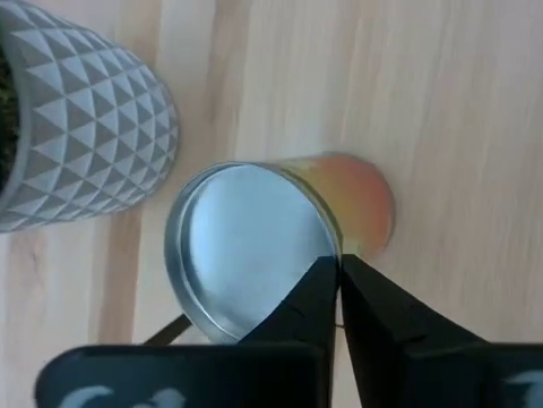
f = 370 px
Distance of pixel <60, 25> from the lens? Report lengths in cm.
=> The depth is 21 centimeters.
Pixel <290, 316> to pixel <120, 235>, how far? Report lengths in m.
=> Estimated: 0.28 meters.
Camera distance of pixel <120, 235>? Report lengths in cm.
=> Depth: 31 centimeters.
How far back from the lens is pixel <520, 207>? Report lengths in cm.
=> About 22 centimeters.
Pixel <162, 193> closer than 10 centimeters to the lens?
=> Nope.
